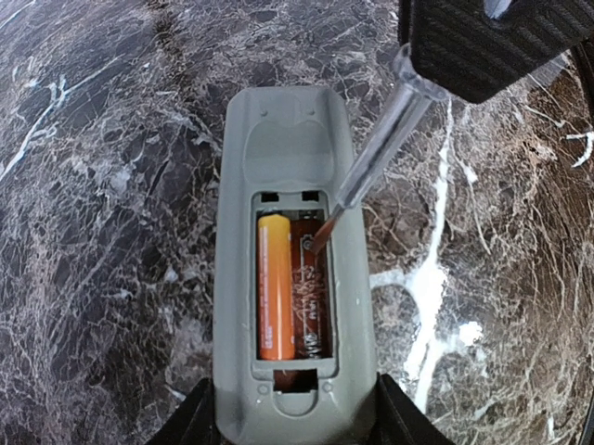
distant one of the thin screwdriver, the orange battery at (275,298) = The orange battery.
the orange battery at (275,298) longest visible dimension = 4.2 cm.
